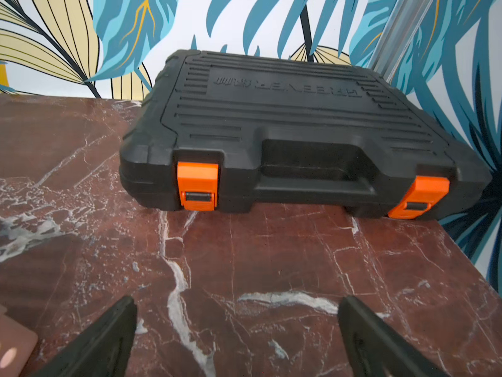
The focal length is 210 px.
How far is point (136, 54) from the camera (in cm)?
37.1
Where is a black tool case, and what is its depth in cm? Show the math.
Location: (310, 132)
Endpoints: (130, 128), (454, 139)
Size in pixels = sqrt((454 - 130)**2 + (139 - 128)**2) = 324 px
Actual size ~ 34.3 cm
Distance = focal length * actual size / size in pixels = 210 * 34.3 / 324 = 22.2 cm
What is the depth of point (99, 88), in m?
0.40
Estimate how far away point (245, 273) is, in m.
0.20
